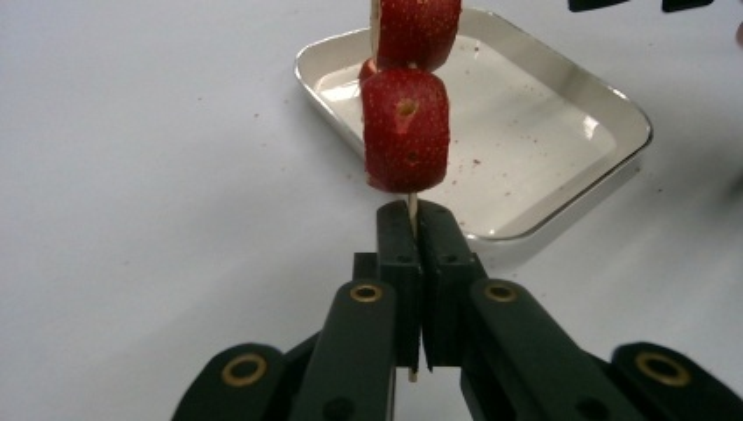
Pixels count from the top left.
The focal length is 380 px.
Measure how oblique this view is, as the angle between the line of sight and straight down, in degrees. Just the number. 37
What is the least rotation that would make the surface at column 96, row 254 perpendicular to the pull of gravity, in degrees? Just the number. 0
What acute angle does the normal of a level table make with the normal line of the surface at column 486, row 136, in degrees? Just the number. 0
